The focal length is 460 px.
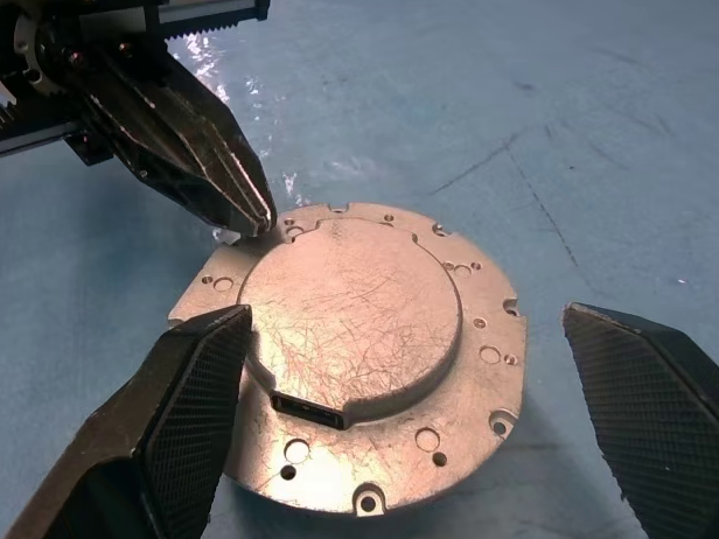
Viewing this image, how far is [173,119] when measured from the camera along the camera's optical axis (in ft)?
0.419

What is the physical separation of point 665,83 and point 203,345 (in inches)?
11.41

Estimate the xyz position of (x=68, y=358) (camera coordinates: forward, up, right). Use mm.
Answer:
(166, -33, -107)

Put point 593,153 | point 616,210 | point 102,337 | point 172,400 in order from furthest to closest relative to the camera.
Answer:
point 593,153, point 616,210, point 102,337, point 172,400

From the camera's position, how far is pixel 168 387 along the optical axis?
0.068 meters

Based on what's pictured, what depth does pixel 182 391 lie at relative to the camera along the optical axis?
6.9 cm

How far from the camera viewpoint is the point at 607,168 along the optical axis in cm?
21.4

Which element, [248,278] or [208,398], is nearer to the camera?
[208,398]

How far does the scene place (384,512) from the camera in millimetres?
92

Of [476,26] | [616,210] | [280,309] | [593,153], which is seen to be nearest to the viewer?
[280,309]

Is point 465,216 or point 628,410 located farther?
point 465,216

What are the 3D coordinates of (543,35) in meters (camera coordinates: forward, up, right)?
(0.300, 0.154, 0.121)

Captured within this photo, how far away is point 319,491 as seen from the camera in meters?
0.094

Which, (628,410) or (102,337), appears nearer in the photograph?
(628,410)

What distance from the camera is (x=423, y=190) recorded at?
0.213 meters

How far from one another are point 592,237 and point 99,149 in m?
0.190

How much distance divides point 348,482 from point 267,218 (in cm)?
6.9

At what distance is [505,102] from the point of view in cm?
25.4

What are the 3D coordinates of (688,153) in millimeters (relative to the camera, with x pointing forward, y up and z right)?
(217, 55, 156)

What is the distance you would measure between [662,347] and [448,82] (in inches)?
9.24

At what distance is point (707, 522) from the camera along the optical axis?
0.211 feet

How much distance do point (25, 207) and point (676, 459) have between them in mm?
268

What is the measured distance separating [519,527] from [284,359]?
83 millimetres
